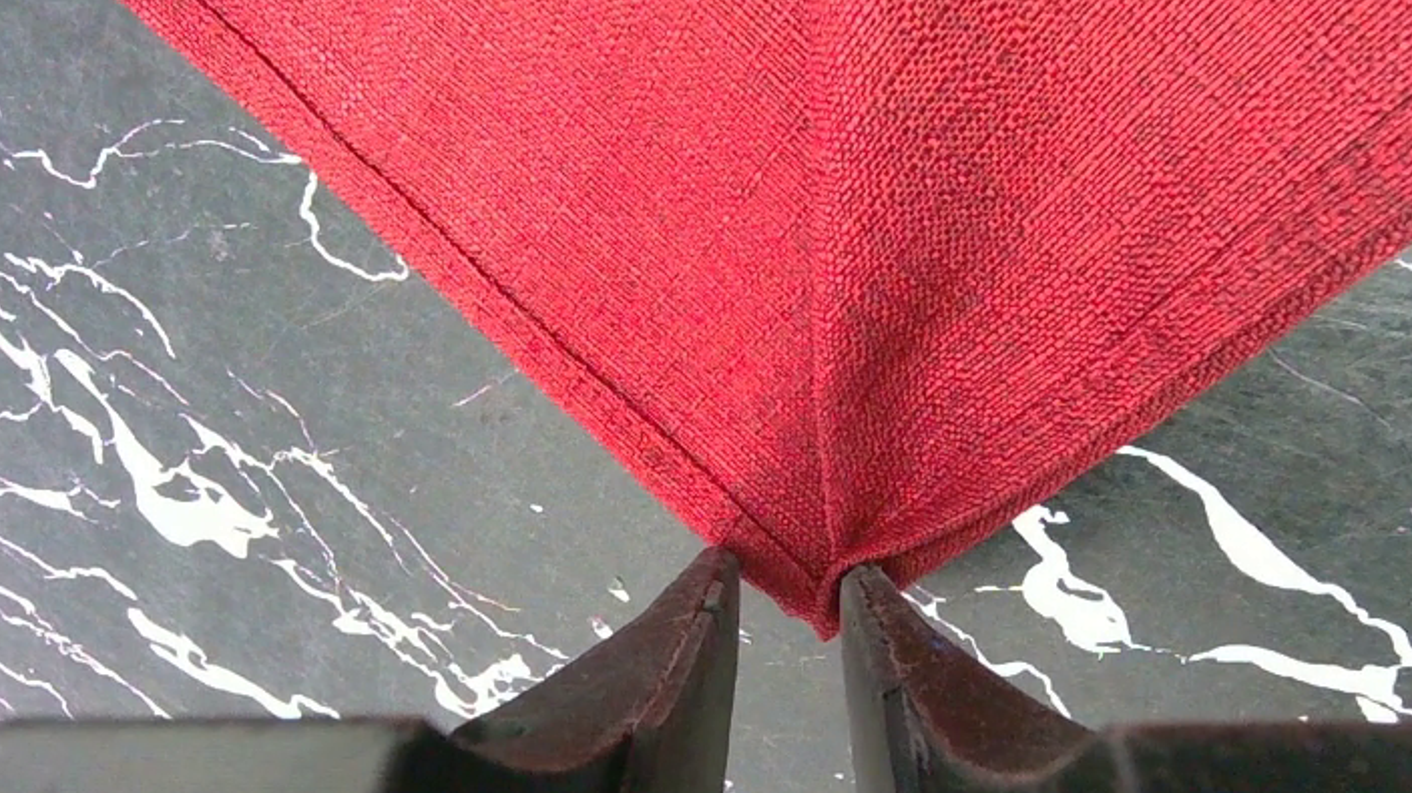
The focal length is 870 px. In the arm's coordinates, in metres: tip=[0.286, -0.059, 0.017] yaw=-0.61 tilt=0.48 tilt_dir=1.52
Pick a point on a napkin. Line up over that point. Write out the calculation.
Napkin: pixel (908, 233)
Where the gripper would land: (785, 565)
Offset right in the picture ≈ 0.018 m
Offset up in the picture ≈ 0.059 m
Picture right, in the arm's axes = (cos(yaw), sin(yaw)) = (cos(-0.61), sin(-0.61)) = (0.820, -0.573)
Picture up, in the arm's axes = (-sin(yaw), cos(yaw)) = (0.573, 0.820)
Move = offset right × picture right + offset up × picture up = 0.018 × (0.820, -0.573) + 0.059 × (0.573, 0.820) = (0.049, 0.038) m
Goal = tip + move = (0.286, -0.059) + (0.049, 0.038) = (0.335, -0.021) m
Distance to move = √(0.049² + 0.038²) = 0.062 m
Lined up before moving (within 0.02 m)? 0.062 ≥ 0.02, so no
